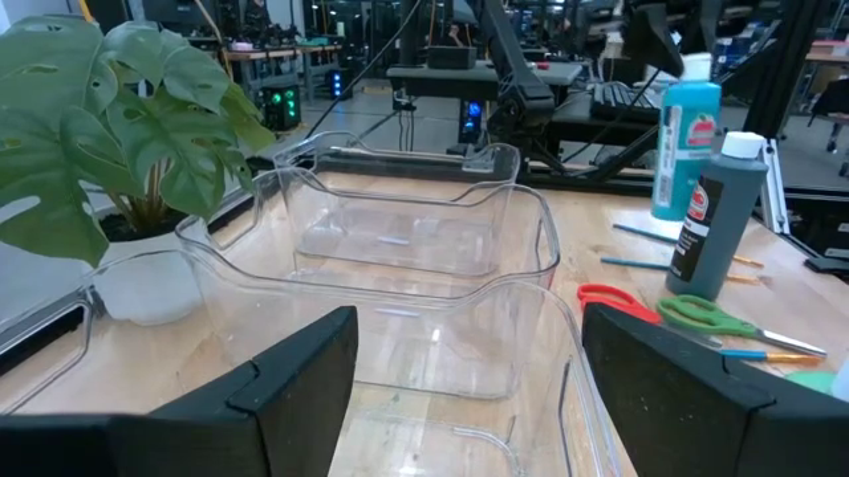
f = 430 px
By how much should the gripper move forward to bring its tips level with the light blue bottle located at (694, 97)?
1. 0.346 metres
2. 0.173 metres
3. 0.086 metres
-> 1
By how much should the gripper move forward to bring its tips level with the dark bottle located at (726, 191)?
1. 0.443 metres
2. 0.166 metres
3. 0.101 metres
4. 0.271 metres
-> 4
By how much should the gripper move forward to bring its tips level with the plant located at (149, 145)?
1. 0.092 metres
2. 0.164 metres
-> 2
how much sideways and how much vertical for the gripper to target the plant located at (149, 145)
1. 0.179 metres to the right, 0.023 metres up
2. 0.179 metres to the left, 0.023 metres down
3. 0.179 metres to the left, 0.023 metres up
4. 0.179 metres to the right, 0.023 metres down
-> 3
In this picture, the light blue bottle located at (694, 97) is left of the gripper or right?
1. right
2. left
-> 1
Tell me which way, left or right, the TCP should go for the dark bottle located at (726, 191).
1. left
2. right
-> 2
